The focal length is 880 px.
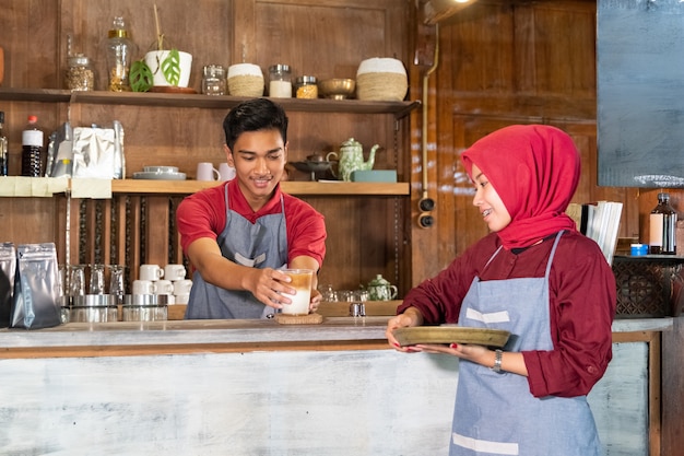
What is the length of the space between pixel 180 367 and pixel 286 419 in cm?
32

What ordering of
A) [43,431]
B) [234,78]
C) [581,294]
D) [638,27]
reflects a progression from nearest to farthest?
[581,294] → [43,431] → [638,27] → [234,78]

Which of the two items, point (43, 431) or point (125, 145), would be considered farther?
point (125, 145)

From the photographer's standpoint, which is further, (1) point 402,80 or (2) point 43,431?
(1) point 402,80

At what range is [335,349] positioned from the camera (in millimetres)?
2398

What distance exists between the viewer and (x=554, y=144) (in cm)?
195

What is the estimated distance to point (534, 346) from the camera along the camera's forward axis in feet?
6.49

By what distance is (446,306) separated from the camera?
91.5 inches

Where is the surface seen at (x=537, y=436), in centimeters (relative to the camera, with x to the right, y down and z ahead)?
(44, 47, 196)

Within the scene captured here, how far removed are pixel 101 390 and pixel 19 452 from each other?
0.25 m

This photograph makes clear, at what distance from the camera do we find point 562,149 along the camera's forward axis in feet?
6.39

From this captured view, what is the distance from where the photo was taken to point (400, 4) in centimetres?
530

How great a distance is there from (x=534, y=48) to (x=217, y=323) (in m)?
3.67

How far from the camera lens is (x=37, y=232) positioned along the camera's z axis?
4832 mm

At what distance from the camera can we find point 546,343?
1.96 meters

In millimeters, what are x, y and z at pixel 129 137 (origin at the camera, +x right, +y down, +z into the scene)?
(-1206, -515, 4973)

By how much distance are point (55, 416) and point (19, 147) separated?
2953mm

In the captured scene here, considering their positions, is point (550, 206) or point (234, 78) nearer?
point (550, 206)

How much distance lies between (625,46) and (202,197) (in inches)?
61.5

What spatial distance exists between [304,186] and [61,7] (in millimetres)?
1666

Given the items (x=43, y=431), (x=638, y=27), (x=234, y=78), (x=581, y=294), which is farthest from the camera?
(x=234, y=78)

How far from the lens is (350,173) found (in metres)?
4.96

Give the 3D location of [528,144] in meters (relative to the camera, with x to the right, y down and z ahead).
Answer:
(0.41, -0.18, 1.94)
